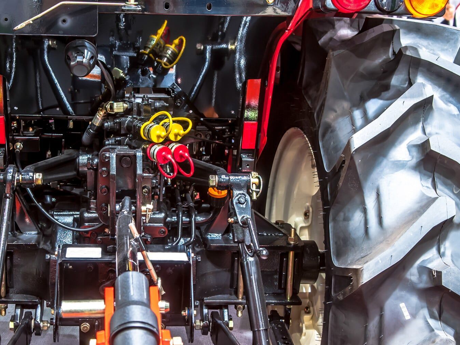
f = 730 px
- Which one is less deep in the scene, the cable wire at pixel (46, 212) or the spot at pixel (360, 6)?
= spot at pixel (360, 6)
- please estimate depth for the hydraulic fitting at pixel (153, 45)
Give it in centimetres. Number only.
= 209.4
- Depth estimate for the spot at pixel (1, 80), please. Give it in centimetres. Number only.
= 201.5
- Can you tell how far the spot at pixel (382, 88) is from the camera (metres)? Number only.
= 1.708
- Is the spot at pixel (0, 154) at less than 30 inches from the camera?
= no
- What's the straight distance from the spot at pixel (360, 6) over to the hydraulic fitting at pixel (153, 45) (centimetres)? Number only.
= 62.3
